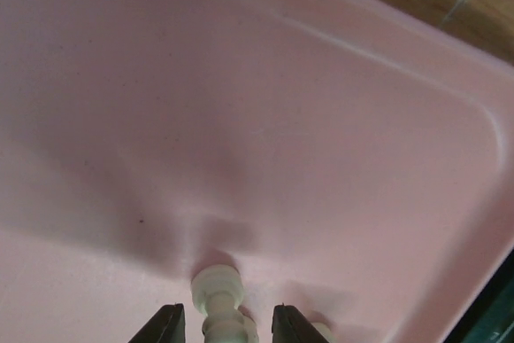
the pink tray located at [145, 135] lateral side:
Left
finger alignment to the pawn located at [218, 292]:
Left: 0.004 meters, up: 0.004 meters
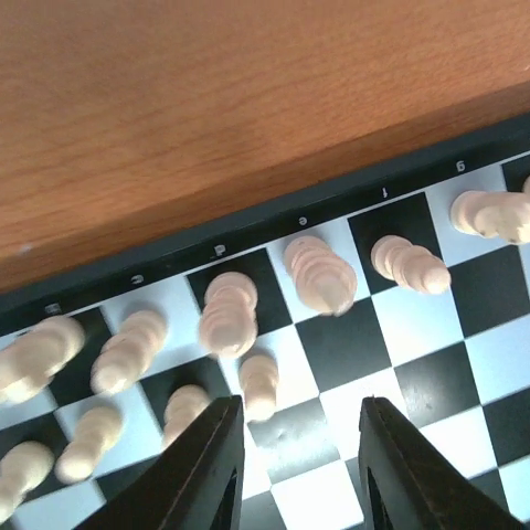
the pawn located at [25, 466] lateral side:
Left
